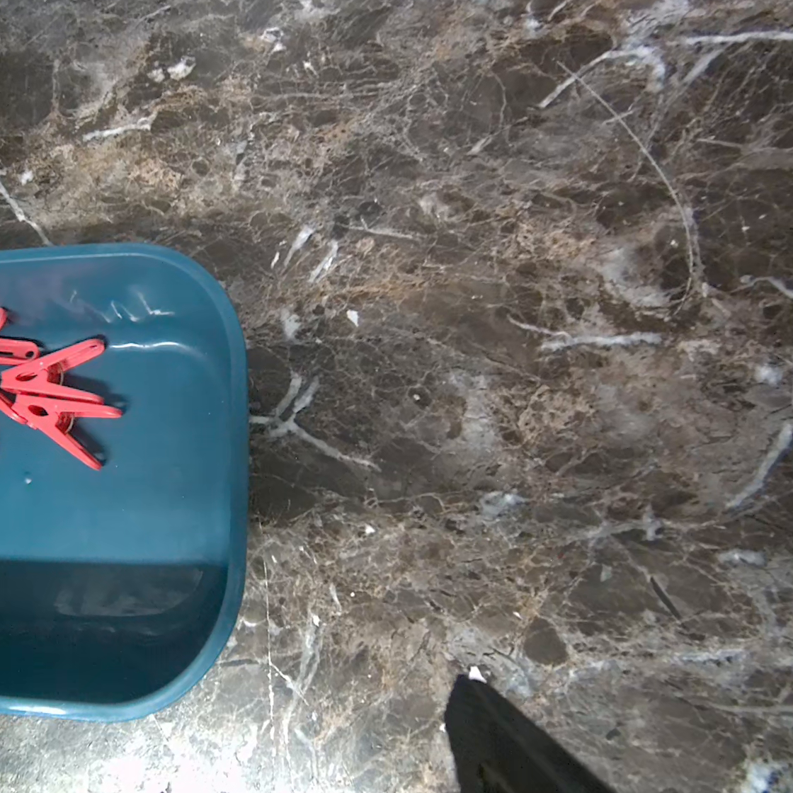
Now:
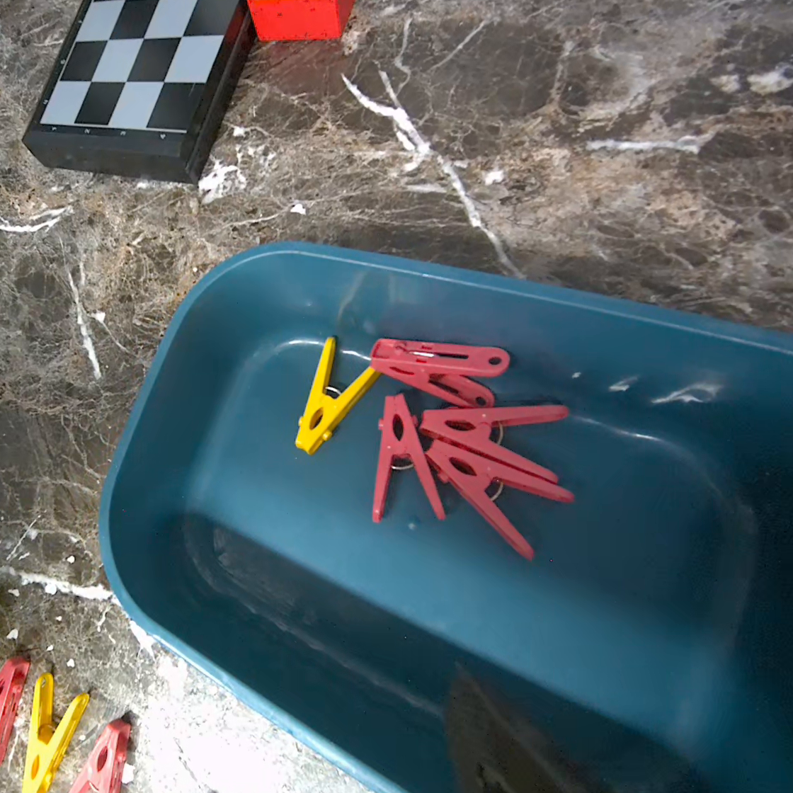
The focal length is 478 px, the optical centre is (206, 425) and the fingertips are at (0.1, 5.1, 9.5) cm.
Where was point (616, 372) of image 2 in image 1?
[103, 302]
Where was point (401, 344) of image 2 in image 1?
out of view
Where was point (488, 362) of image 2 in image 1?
out of view
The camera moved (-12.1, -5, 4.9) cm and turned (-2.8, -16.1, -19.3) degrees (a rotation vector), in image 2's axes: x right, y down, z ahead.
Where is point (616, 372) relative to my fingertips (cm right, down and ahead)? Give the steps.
Match in image 1: (103, 302)
Lens distortion: small
With the camera's turn undone = (103, 302) rotated by (2.8, 16.1, 19.3) degrees = (286, 273)
Shift in x = 286 - 616 = -330 px
Pixels from centre = 286 - 206 = 80 px
Depth = (focal length * move right - pixels from centre * move ahead) / shift = (478 * (-12.1) - 80 * 4.9) / (-330) = (-5783.8 - 392) / (-330) = -6175.8 / (-330) = 18.7 cm
Right of the camera = (x - centre x) * depth / focal length = (616 - 206) * 18.7 / 478 = 16.0 cm
Down from the camera = (y - centre y) * depth / focal length = (372 - 425) * 18.7 / 478 = -2.1 cm
From the fingertips = (right, down, depth) - fingertips = (16.0, -2.1, 18.7) - (0.1, 5.1, 9.5) = (15.9, -7.2, 9.2) cm
If I closed now, would that point be between the fingertips? no
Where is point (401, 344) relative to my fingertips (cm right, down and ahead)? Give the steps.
Match in image 1: out of view, so can't triangulate
Estimated depth: about 22.3 cm
Right of the camera: about 9.1 cm
Down from the camera: about -3.5 cm
From the fingertips = (right, down, depth) - fingertips = (9.1, -3.5, 22.3) - (0.1, 5.1, 9.5) = (9.0, -8.6, 12.8) cm
If I closed now, would that point be between the fingertips? no
